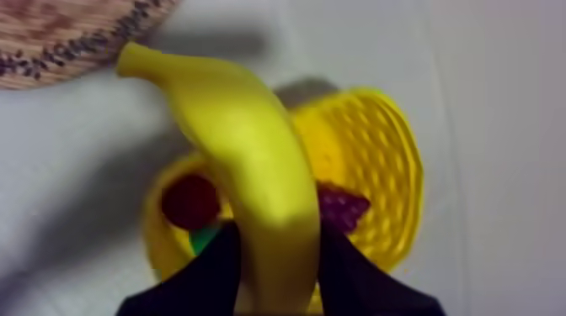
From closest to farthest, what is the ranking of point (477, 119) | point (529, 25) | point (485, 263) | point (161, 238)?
point (161, 238) → point (529, 25) → point (477, 119) → point (485, 263)

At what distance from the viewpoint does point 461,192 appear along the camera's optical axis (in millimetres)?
458

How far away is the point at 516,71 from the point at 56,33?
1.518 ft

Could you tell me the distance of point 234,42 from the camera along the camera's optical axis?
27.5 centimetres

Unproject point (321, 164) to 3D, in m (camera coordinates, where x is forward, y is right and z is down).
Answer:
(0.332, 0.029, 0.005)

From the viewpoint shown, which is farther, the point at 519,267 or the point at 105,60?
the point at 519,267

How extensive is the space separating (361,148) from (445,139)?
187 millimetres

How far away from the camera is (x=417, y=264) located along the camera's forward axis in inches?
17.54

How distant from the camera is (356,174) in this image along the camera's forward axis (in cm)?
33.4

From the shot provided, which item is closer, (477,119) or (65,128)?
(65,128)

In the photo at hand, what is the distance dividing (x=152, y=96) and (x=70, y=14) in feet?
0.34

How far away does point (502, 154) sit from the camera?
14.74 inches

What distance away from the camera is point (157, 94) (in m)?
0.25

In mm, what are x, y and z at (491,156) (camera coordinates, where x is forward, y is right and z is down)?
(391, 274, -3)

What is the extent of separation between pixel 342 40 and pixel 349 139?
104mm

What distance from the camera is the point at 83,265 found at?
24.4 cm

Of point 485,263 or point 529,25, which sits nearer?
point 529,25

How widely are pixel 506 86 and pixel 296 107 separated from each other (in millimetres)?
258

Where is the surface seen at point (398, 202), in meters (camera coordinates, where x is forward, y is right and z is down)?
(0.295, 0.100, 0.041)

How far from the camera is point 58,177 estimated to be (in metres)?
0.22

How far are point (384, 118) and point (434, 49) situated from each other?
0.21 meters

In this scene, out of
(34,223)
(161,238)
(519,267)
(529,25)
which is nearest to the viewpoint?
(161,238)

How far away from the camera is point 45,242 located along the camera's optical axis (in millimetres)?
224
